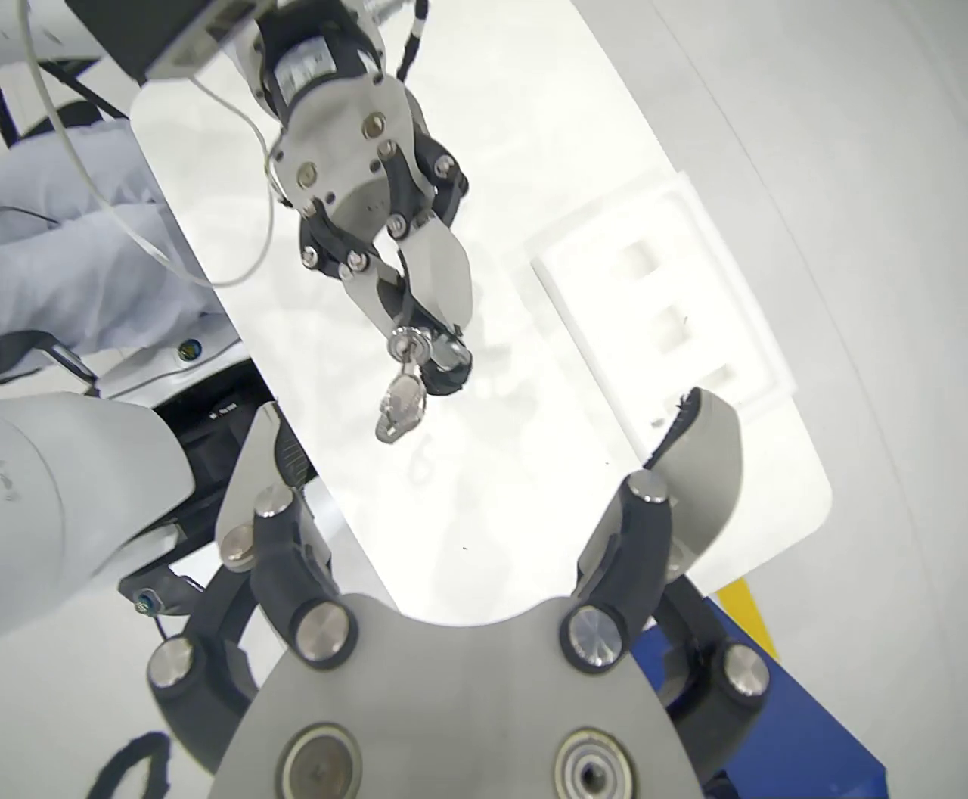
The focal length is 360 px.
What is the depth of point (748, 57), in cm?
101.9
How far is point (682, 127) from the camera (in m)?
1.03
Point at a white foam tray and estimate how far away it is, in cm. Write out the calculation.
Pixel: (665, 303)
Edges: (587, 362), (741, 275)
Size in pixels = √((741 - 587)² + (362 - 275)²) = 177 px
Physical size ≈ 21.8 cm
Distance = focal length × physical size / size in pixels = 360 × 21.8 / 177 = 44.3 cm
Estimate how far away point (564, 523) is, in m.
0.48
